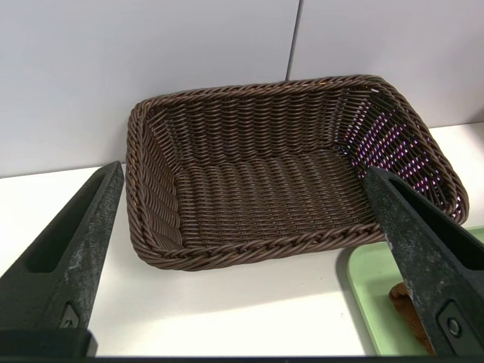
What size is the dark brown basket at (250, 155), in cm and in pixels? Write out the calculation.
Real span ≈ 29.5 cm
Edge pixels: (128, 191), (435, 142)
Span in the image = √((435 − 128)² + (191 − 142)²) = 311 px
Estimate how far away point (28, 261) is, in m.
0.075
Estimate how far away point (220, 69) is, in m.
0.344
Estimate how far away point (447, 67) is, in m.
0.383
